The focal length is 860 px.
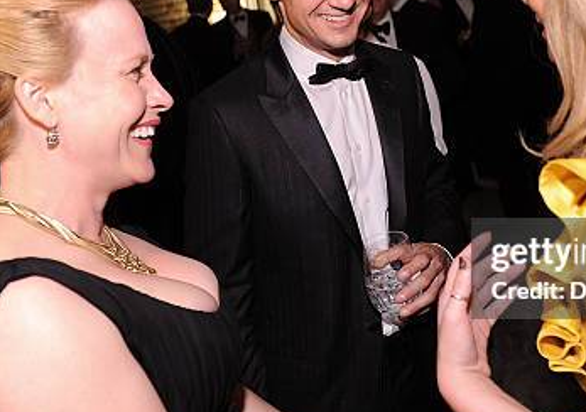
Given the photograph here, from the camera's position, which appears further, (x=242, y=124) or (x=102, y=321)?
(x=242, y=124)

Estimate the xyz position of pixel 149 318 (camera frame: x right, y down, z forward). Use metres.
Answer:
(-0.21, 0.17, 1.33)

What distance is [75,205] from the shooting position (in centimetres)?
142

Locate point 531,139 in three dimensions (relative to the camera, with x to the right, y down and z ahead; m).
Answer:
(1.42, -0.40, 5.03)

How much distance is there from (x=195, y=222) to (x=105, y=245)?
25.0 inches

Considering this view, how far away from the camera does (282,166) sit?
208cm

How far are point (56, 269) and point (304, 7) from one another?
114 cm

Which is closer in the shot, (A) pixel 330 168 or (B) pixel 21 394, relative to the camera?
(B) pixel 21 394

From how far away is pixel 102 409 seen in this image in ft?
3.76

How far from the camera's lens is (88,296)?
1.22 meters

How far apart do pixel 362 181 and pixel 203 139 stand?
413 mm

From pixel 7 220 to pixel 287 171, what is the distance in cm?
84

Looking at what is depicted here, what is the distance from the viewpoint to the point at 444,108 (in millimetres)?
5505

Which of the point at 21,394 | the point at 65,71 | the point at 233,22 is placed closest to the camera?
the point at 21,394

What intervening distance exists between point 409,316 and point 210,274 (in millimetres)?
456

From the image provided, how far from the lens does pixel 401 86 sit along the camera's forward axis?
2.29 m

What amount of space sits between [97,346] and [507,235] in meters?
0.71

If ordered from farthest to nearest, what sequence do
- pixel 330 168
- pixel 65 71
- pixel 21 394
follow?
pixel 330 168, pixel 65 71, pixel 21 394

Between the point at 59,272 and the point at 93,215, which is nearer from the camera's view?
the point at 59,272

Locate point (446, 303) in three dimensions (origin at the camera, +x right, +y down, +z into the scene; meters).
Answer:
(0.22, 0.14, 1.25)

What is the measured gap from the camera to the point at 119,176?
1.43 meters

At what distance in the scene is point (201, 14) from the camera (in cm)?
740

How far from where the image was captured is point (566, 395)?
2.10 meters
